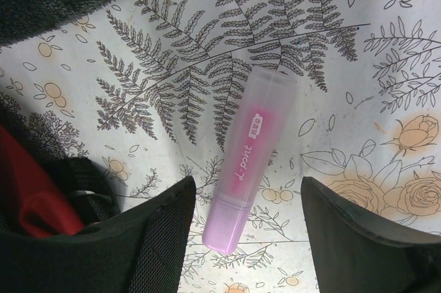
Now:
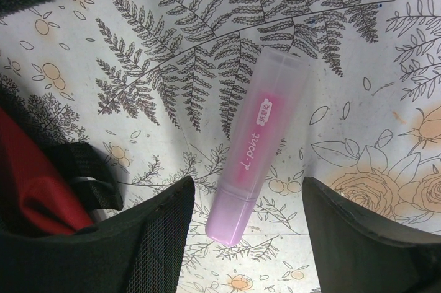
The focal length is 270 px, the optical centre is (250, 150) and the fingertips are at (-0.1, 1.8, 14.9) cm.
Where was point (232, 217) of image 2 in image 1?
[228, 225]
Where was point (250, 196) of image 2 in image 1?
[244, 205]
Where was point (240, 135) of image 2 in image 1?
[233, 147]
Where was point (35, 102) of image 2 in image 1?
[36, 119]
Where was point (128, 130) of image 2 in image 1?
[126, 145]
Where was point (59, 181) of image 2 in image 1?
[58, 196]
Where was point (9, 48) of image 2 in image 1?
[12, 69]
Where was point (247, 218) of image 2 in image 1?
[242, 227]
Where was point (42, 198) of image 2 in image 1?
[41, 213]
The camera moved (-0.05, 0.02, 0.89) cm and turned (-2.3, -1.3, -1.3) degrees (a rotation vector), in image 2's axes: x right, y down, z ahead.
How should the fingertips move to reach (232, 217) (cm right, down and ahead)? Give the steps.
Same point in image 1: (228, 225)
Lens distortion: small
Corrected for the turn = (228, 225) rotated by (2.3, 1.3, 1.3) degrees = (233, 213)
Parallax in y = 213 − 217 = -4 px, too small to triangulate
Depth by eye ≈ 15.8 cm
Right of the camera = (x − centre x) × depth / focal length = (232 − 250) × 15.8 / 270 = -1.1 cm
Down from the camera = (y − centre y) × depth / focal length = (217 − 150) × 15.8 / 270 = 3.9 cm
Offset = (right, down, depth) − fingertips = (-1.1, 3.9, 15.8) − (-0.1, 1.8, 14.9) = (-1.0, 2.1, 0.9) cm
Would closing now pinch that exact spot? no
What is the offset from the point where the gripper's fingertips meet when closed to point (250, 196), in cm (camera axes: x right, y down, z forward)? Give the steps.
Same point in image 1: (244, 205)
Lens distortion: small
Corrected for the turn = (244, 205) rotated by (2.3, 1.3, 1.3) degrees = (249, 194)
Parallax in y = 194 − 196 = -2 px, too small to triangulate
Depth by eye ≈ 15.2 cm
Right of the camera = (x − centre x) × depth / focal length = (250 − 250) × 15.2 / 270 = 0.0 cm
Down from the camera = (y − centre y) × depth / focal length = (196 − 150) × 15.2 / 270 = 2.6 cm
Offset = (right, down, depth) − fingertips = (0.0, 2.6, 15.2) − (-0.1, 1.8, 14.9) = (0.1, 0.8, 0.3) cm
Would closing now pinch that exact spot? yes
